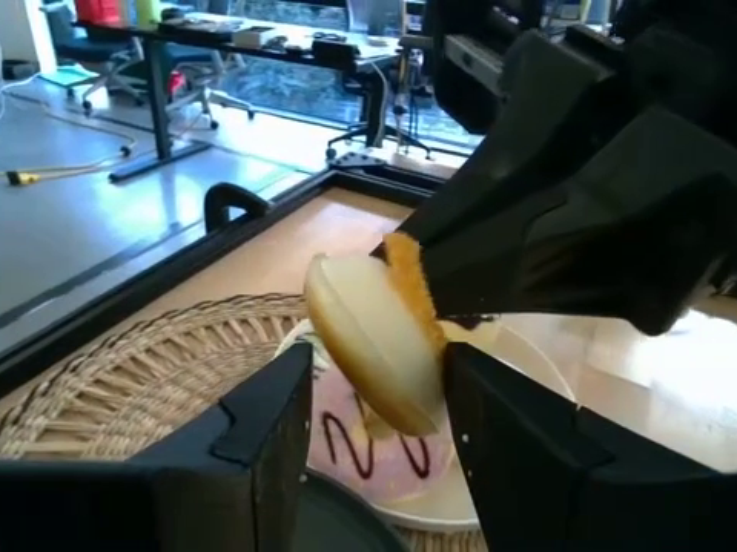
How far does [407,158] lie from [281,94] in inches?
132.60

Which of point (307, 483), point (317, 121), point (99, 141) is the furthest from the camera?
point (317, 121)

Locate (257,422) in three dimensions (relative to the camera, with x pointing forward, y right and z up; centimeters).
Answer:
(6.7, -1.5, -2.0)

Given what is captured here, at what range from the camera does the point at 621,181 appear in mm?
127

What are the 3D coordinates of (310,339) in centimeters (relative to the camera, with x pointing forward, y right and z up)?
(32.9, -3.9, -4.3)

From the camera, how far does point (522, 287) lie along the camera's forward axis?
13.1 cm

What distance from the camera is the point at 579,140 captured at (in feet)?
0.467

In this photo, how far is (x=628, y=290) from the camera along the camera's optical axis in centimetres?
14.3

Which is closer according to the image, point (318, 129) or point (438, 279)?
point (438, 279)

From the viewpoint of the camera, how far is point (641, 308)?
0.146m

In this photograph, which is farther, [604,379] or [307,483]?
[604,379]

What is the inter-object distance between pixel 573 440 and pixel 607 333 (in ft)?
1.387

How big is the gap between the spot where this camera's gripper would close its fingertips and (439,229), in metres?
0.047

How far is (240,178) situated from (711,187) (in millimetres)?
3120

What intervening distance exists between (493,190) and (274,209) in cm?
44.3

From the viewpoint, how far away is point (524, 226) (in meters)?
0.130

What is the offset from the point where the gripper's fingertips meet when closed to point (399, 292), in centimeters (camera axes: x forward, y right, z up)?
(0.6, 0.6, 1.7)

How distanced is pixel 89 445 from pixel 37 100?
487.3cm

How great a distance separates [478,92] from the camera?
0.205 meters

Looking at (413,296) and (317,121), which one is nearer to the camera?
(413,296)

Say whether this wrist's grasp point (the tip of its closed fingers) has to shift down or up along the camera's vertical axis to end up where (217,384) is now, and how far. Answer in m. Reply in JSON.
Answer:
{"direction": "down", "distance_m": 0.055}

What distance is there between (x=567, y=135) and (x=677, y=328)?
1.323ft

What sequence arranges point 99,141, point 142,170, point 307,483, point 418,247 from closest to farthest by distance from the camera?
point 418,247
point 307,483
point 142,170
point 99,141

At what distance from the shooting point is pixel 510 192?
139 millimetres

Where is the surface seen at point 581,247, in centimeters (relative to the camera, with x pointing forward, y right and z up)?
(12.7, 5.2, 0.7)

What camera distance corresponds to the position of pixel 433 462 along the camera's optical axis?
0.849 ft

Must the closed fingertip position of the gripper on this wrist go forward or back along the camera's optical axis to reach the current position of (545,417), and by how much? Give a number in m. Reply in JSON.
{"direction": "back", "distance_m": 0.037}
